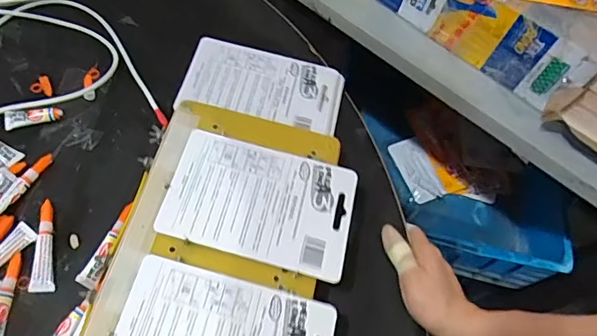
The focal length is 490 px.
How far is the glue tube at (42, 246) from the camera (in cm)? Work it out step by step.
Endpoints: (46, 199), (46, 293)
True size ~ 8.4 cm
Size in the image = 293 - 199 = 94 px
Distance = focal length * true size / size in the image = 490 * 8.4 / 94 = 43.8 cm
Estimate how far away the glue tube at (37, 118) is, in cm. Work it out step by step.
Endpoints: (3, 122), (62, 111)
True size ~ 6.2 cm
Size in the image = sqrt((62 - 3)**2 + (122 - 111)**2) = 60 px
Distance = focal length * true size / size in the image = 490 * 6.2 / 60 = 50.6 cm
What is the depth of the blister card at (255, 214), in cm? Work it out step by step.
Endpoints: (170, 181), (349, 233)
True size ~ 16.7 cm
Size in the image = sqrt((349 - 170)**2 + (233 - 181)**2) = 186 px
Distance = focal length * true size / size in the image = 490 * 16.7 / 186 = 44.0 cm
